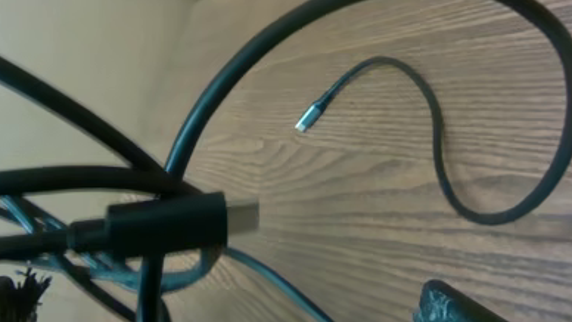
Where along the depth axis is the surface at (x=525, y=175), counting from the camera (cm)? 25.3 cm
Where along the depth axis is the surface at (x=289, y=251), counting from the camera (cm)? 38.9 cm
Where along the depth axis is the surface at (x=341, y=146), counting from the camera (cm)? 37.8 cm
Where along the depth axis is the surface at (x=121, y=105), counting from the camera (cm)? 86.1 cm
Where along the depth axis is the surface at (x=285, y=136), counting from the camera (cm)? 45.3 cm
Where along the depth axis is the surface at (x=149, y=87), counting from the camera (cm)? 88.3 cm
